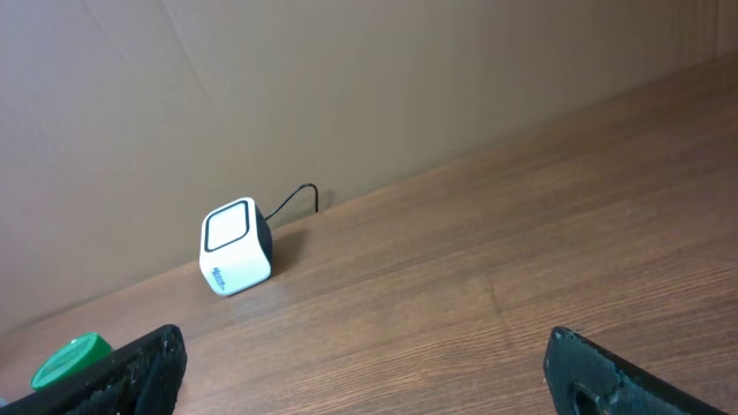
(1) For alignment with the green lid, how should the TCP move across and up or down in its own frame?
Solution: 28.2 cm to the left, 21.5 cm down.
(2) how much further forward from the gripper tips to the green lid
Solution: 20.8 cm.
